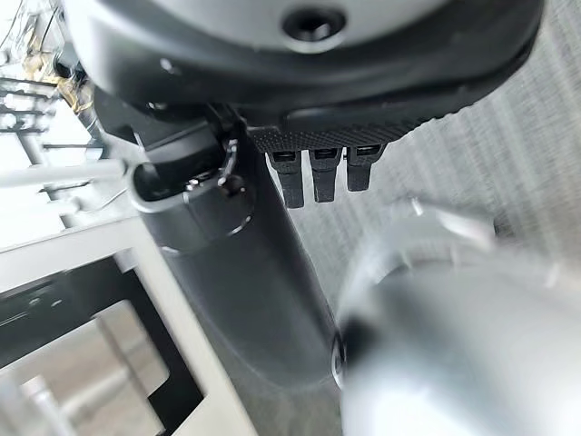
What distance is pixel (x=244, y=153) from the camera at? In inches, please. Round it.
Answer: 3
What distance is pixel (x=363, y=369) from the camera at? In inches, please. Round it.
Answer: 7
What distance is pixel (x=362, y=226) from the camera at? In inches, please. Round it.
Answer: 25
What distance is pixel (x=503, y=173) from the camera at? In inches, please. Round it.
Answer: 20
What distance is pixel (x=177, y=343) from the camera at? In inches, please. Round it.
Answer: 36
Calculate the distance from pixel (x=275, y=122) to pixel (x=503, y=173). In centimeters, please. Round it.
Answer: 61
